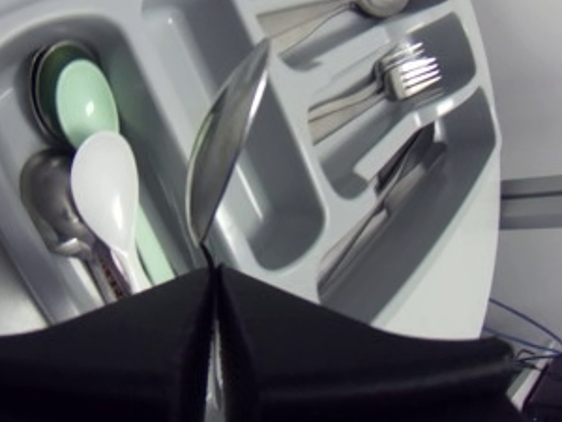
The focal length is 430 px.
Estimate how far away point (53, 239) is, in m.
0.148
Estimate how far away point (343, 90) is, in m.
0.265
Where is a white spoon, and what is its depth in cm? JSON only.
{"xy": [102, 165], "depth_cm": 14.7}
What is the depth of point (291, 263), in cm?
17.7
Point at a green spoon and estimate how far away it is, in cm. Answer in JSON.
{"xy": [85, 104], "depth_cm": 15.2}
